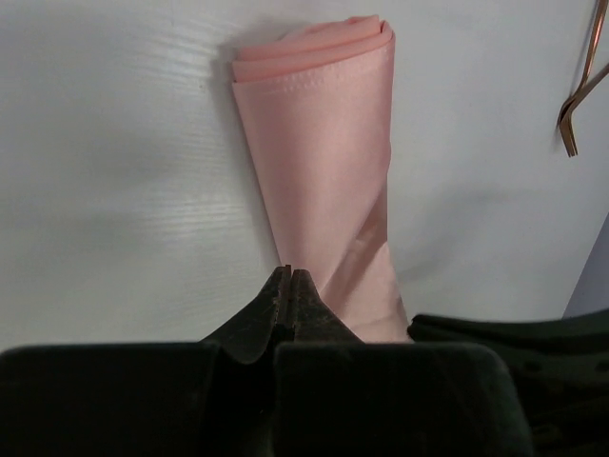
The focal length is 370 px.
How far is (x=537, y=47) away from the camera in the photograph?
0.322m

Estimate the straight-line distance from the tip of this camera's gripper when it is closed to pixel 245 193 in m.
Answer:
0.078

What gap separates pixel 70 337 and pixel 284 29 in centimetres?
18.8

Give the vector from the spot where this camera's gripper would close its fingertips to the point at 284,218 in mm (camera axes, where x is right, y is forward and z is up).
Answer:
(-7, 64, 25)

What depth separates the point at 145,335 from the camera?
20.6cm

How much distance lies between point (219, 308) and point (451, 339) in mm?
150

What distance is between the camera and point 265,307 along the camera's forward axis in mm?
100

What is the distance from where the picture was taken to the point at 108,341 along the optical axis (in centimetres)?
19.5

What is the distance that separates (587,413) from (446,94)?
219mm

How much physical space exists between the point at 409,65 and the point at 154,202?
7.23 inches

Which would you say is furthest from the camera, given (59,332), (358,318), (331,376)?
(358,318)

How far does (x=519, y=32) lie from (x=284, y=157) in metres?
0.248

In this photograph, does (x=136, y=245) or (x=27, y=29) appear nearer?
(x=27, y=29)

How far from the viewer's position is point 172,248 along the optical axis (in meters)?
0.197

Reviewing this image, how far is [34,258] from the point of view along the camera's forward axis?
16.2 centimetres

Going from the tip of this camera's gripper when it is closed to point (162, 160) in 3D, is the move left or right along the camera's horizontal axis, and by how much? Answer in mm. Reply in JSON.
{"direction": "left", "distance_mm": 64}

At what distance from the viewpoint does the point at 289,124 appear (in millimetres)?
182

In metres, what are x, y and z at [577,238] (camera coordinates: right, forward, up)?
(0.421, 0.574, -0.007)

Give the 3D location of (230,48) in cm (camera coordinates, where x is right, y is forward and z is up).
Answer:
(-3.7, 17.7, 8.9)

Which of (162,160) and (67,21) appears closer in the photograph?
(67,21)

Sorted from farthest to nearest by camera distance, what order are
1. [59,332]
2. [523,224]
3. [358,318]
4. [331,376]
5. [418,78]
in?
[523,224], [358,318], [418,78], [59,332], [331,376]

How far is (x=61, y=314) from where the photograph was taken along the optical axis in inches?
6.94

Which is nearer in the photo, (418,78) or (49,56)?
(49,56)

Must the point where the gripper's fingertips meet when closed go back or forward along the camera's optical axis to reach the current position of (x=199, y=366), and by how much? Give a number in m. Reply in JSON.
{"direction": "back", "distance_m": 0.114}

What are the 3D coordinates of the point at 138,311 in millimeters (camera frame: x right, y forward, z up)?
(-91, 199, -42)

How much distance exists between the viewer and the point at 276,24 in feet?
0.607
